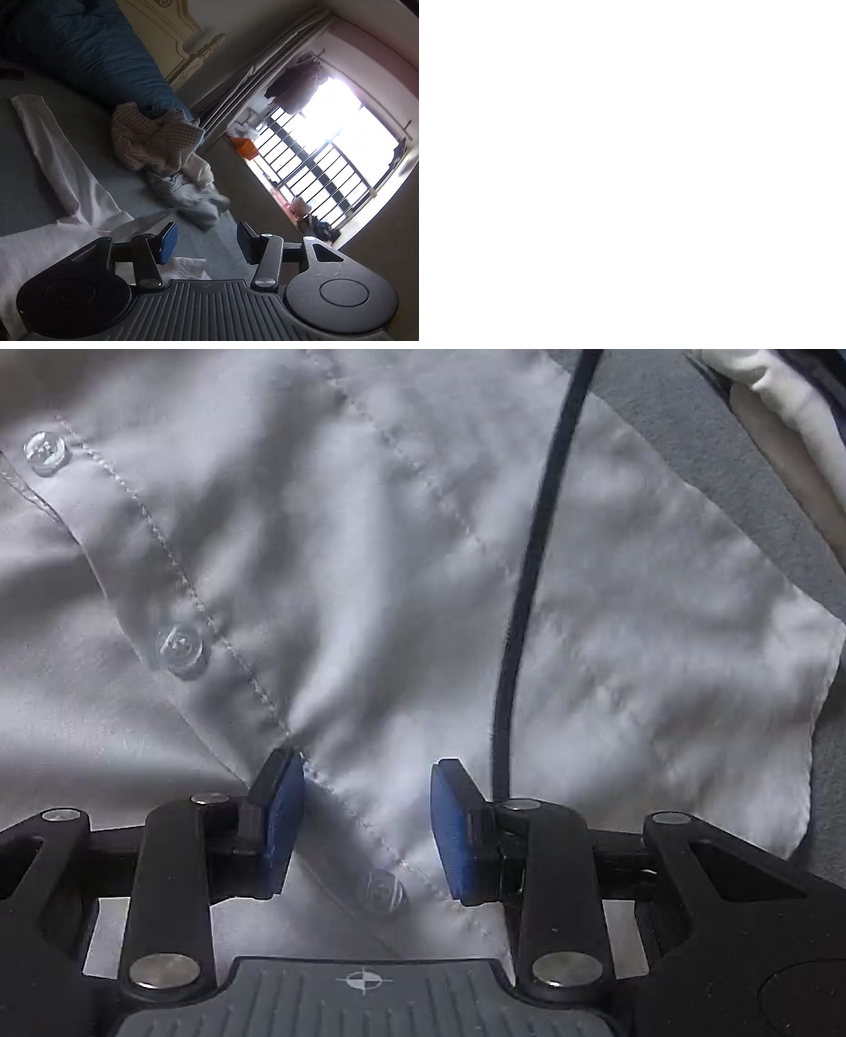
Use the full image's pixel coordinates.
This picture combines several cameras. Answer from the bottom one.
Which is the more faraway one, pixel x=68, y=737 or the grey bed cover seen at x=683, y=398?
The grey bed cover seen at x=683, y=398
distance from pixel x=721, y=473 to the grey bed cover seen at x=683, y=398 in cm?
About 5.8 centimeters
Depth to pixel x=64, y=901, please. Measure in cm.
About 7.4 centimeters
